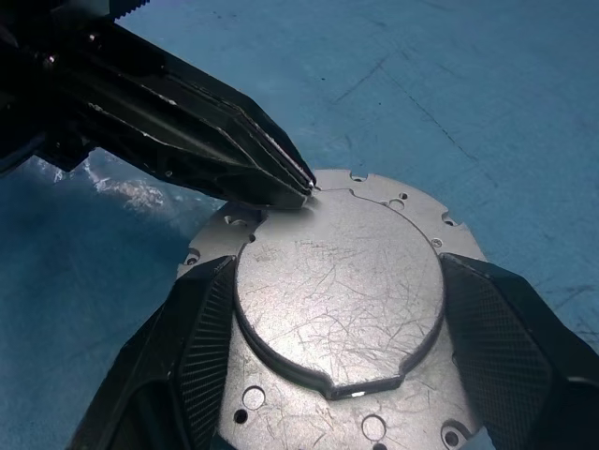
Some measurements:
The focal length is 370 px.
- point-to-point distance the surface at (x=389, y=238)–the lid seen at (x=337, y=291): 2.3 cm
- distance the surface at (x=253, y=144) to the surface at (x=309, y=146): 8.8 cm
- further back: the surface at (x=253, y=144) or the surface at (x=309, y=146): the surface at (x=309, y=146)
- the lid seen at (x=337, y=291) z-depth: 9.5 cm
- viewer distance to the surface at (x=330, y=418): 8.0 cm
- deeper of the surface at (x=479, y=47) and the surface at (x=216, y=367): the surface at (x=479, y=47)
